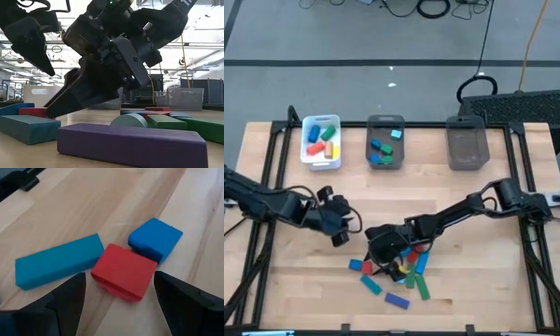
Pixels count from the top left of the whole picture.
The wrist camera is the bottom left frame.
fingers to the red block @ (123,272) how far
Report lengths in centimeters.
0.8
